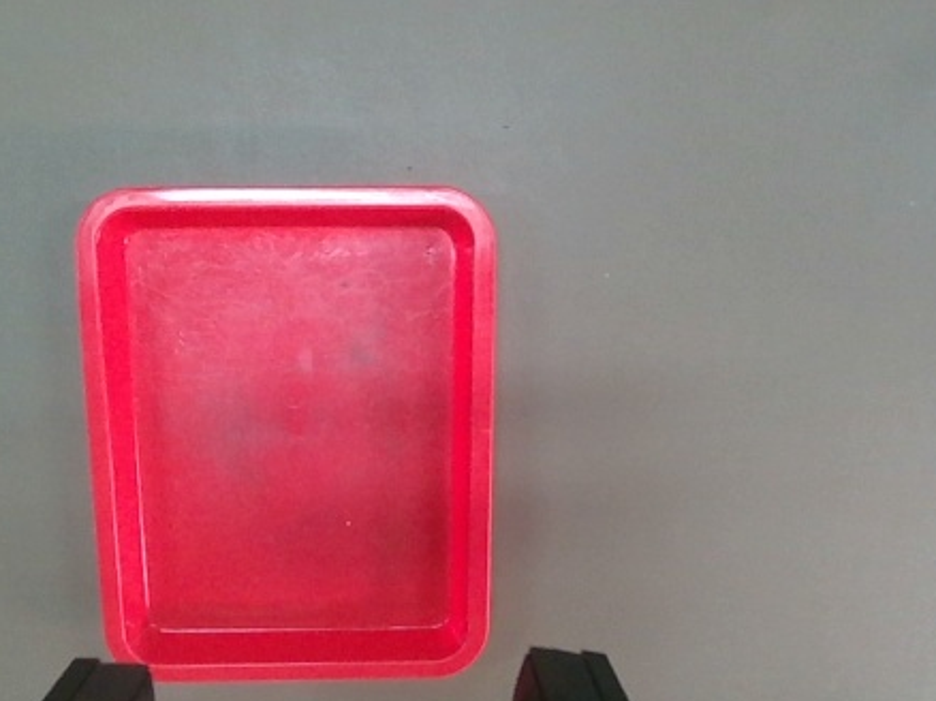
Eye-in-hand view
Query: The red tray located at (289, 343) width? A rough figure will do.
Result: around 26 cm
Query: Find the depth of the red tray located at (289, 343). A rough figure will do.
Result: around 56 cm
